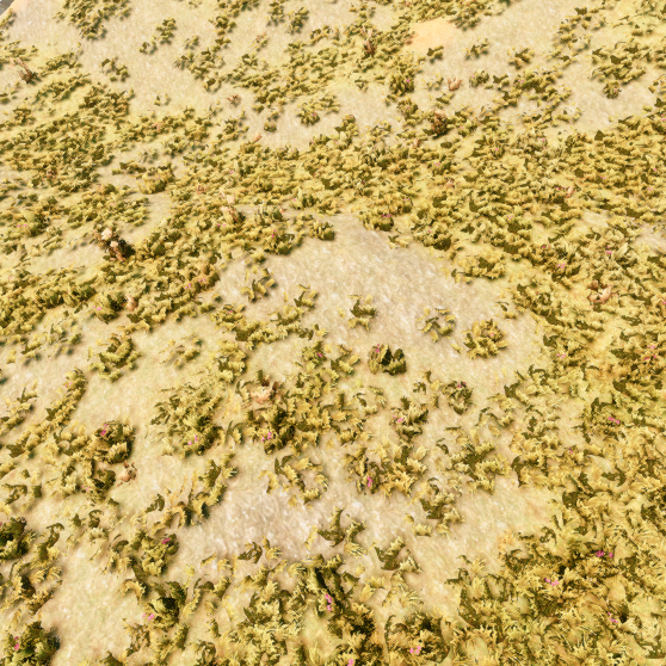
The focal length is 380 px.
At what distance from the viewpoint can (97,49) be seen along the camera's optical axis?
13.5 meters

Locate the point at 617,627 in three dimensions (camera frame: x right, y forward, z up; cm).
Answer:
(366, 513, -380)

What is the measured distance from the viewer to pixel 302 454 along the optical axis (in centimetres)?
600

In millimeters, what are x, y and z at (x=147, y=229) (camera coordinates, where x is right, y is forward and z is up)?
(-4593, 9205, 2547)

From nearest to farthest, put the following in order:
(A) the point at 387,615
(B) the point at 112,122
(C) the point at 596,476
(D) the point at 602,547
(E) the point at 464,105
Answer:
1. (A) the point at 387,615
2. (D) the point at 602,547
3. (C) the point at 596,476
4. (E) the point at 464,105
5. (B) the point at 112,122

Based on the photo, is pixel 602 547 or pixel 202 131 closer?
pixel 602 547

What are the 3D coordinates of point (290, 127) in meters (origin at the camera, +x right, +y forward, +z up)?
(-1.38, 12.14, 6.60)

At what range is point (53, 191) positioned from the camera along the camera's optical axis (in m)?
10.9

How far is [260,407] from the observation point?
637cm

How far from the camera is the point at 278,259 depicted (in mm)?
7888

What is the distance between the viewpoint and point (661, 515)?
5759mm

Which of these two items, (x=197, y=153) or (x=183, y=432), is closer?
(x=183, y=432)

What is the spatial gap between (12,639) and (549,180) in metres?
12.9

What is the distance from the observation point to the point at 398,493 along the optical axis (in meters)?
5.90

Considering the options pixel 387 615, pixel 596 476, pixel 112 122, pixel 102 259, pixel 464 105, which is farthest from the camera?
pixel 112 122

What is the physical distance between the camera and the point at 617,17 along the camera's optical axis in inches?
466

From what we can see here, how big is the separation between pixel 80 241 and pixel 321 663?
31.5 feet

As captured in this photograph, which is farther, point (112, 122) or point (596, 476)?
point (112, 122)

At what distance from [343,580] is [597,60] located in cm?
1499

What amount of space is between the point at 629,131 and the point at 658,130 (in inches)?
27.1

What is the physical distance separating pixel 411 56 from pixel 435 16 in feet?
5.53

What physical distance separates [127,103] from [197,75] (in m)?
2.66

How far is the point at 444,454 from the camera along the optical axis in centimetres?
628
